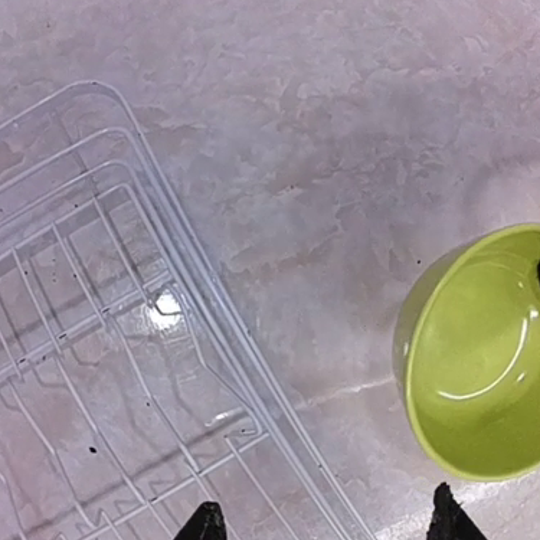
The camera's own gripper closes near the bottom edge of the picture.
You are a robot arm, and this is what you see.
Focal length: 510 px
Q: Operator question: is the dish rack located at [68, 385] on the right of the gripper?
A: Nope
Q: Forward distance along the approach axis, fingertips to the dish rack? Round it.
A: 0.16 m
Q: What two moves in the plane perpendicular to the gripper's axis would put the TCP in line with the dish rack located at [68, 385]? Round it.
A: Left by 0.16 m, down by 0.10 m
